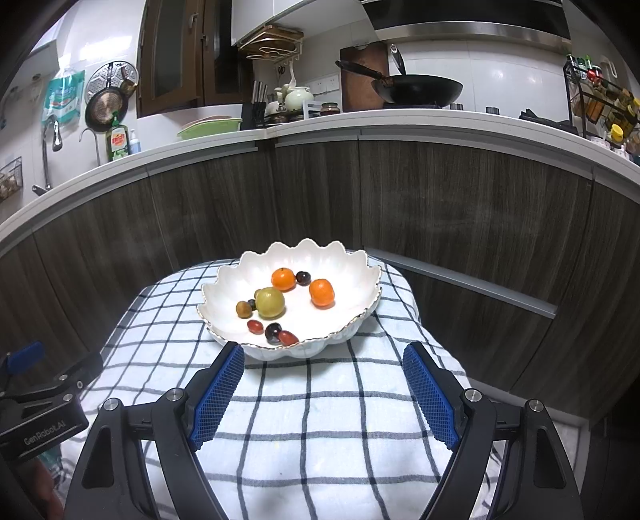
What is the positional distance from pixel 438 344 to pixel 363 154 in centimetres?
49.9

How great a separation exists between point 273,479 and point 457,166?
0.611m

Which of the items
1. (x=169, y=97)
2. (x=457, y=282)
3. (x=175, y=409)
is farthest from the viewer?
(x=169, y=97)

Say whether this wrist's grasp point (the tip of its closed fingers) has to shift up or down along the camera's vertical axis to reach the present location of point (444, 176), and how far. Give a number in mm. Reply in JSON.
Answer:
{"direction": "up", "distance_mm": 258}

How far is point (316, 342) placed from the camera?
0.254 meters

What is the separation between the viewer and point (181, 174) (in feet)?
1.952

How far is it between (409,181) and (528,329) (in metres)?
0.488

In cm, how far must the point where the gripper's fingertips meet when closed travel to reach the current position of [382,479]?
15.9

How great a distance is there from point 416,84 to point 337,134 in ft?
0.997

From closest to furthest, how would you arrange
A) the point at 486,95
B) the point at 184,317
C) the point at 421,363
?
the point at 421,363
the point at 184,317
the point at 486,95

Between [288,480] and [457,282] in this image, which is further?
[457,282]

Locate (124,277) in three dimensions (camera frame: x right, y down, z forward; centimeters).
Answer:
(-57.3, 0.5, 53.7)

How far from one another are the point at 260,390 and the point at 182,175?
642 mm

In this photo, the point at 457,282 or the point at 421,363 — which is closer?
the point at 421,363

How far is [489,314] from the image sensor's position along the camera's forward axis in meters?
0.525

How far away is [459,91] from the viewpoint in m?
0.540

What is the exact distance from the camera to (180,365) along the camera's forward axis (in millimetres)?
304

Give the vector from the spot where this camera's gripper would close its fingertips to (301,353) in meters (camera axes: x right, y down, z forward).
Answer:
(-0.025, 0.050, 0.135)

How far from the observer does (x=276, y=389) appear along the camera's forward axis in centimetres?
27.2

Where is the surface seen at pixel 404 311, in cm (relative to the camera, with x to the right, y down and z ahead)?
(12.8, 5.7, 37.3)

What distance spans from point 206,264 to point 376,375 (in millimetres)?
505

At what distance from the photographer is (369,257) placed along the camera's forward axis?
549 millimetres

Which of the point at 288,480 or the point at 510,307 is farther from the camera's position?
the point at 510,307

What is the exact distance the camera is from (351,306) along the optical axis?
38.4cm

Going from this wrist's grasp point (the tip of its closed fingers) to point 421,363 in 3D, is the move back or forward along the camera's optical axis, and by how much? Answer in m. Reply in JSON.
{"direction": "back", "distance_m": 0.038}

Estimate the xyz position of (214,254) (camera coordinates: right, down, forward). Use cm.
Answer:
(-36.7, -7.0, 76.8)

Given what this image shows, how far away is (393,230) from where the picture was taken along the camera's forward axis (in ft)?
2.072
